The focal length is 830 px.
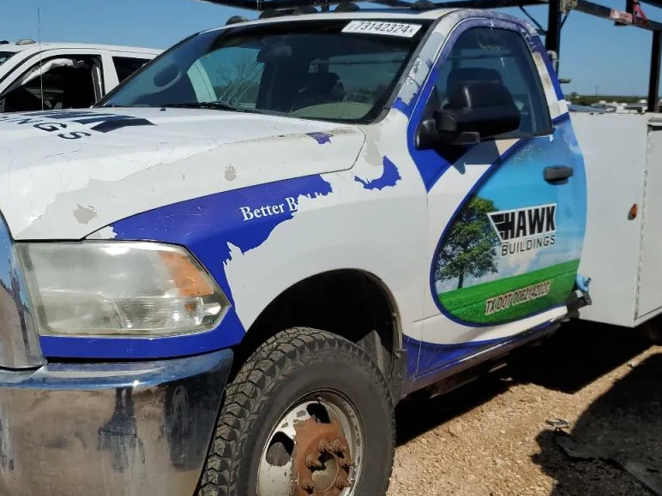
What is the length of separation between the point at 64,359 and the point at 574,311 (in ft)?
9.81

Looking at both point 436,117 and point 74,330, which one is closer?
point 74,330

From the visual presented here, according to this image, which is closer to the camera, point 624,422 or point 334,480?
point 334,480

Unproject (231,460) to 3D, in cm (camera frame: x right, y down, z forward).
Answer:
(-29, 62, 242)

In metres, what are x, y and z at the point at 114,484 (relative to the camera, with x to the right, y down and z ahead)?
(-0.58, 0.64, 2.23)

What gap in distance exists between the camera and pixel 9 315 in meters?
2.18

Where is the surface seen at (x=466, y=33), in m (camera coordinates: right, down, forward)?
(0.60, -0.95, 3.73)

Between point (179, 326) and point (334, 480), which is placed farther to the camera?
point (334, 480)

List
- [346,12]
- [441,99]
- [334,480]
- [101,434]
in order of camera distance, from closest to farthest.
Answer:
[101,434], [334,480], [441,99], [346,12]

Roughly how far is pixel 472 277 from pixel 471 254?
0.32 feet

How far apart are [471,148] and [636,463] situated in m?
1.80

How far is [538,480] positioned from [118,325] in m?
2.38

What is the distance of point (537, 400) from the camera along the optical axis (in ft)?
16.1

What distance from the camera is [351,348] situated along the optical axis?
2856mm

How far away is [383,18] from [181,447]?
226 cm

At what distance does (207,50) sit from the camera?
4062mm

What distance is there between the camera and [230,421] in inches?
95.8

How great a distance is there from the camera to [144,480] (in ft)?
7.34

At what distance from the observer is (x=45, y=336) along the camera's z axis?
218cm

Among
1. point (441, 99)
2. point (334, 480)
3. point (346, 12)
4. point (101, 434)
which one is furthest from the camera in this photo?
point (346, 12)

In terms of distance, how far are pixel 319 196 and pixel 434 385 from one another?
56.7 inches

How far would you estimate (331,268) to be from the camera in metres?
2.74

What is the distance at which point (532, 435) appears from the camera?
437cm
